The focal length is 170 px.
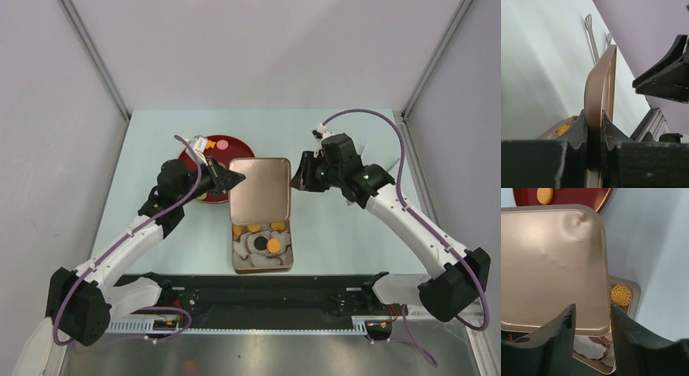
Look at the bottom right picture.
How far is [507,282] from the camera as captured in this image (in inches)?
8.13

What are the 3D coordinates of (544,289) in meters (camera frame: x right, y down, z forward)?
(-0.061, 0.009, 0.207)

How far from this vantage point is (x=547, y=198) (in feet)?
1.365

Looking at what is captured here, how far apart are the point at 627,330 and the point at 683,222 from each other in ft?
0.912

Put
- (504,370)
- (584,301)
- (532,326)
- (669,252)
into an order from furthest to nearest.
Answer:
1. (669,252)
2. (532,326)
3. (584,301)
4. (504,370)

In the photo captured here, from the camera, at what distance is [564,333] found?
94 mm

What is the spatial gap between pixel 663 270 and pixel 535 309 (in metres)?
0.230

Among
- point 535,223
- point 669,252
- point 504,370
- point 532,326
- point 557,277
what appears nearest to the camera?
point 504,370

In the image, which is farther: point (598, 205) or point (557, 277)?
point (598, 205)

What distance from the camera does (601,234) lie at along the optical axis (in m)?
0.149

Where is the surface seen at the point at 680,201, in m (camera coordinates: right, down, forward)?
(0.146, -0.137, 0.295)

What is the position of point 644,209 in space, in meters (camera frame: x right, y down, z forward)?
(0.093, -0.135, 0.325)

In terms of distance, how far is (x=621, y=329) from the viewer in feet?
0.298

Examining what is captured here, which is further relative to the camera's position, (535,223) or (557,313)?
(557,313)

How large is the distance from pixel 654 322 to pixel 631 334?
27.4cm

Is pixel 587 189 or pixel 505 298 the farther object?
pixel 587 189

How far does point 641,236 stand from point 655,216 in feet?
0.141

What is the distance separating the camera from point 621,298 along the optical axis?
343mm

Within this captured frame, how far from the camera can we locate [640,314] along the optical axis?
1.129 feet

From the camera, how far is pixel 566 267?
180mm

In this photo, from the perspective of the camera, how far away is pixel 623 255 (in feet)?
1.150

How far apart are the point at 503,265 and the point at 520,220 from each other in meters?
0.064

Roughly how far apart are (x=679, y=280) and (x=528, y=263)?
25.3 cm
